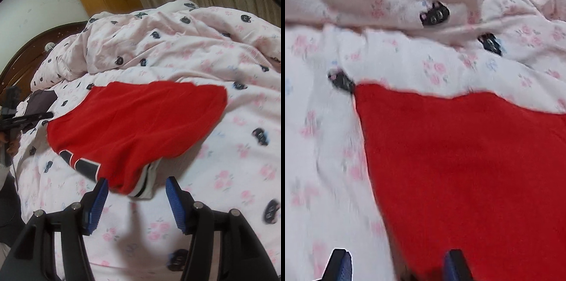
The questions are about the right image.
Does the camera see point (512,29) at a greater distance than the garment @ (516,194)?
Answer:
yes
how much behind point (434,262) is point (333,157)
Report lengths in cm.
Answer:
3.3
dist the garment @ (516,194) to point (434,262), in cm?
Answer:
9.0
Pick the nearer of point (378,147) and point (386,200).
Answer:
point (386,200)
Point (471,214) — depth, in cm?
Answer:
19.0
